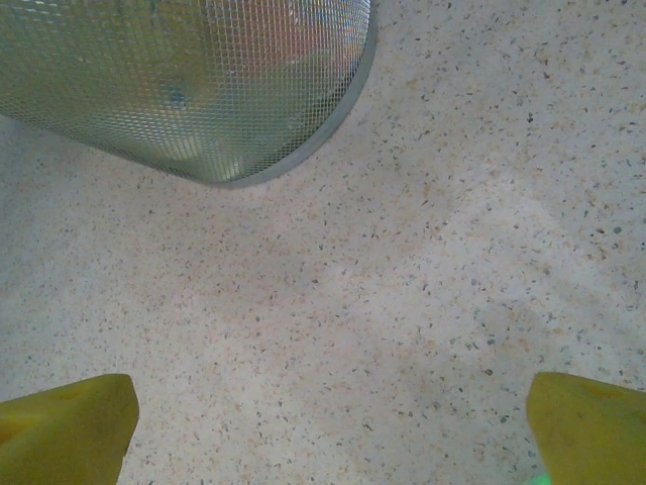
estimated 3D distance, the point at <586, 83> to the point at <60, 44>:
10.0 inches
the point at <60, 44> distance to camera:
5.7 inches
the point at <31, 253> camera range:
15.6 inches
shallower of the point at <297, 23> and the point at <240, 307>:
the point at <297, 23>
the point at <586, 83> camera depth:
8.5 inches
